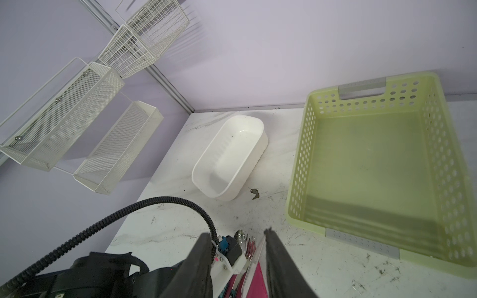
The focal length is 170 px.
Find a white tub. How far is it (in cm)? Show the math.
Location: (226, 164)
Opposite edges: (206, 195), (255, 118)
Size in the image = sqrt((255 - 206)^2 + (195 - 118)^2) = 91 px
Physical size: about 26.2 cm
Distance = focal length * physical size / size in the image = 170 * 26.2 / 91 = 48.9 cm
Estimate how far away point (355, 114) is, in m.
0.399
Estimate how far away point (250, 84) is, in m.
0.575
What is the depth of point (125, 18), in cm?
57.8
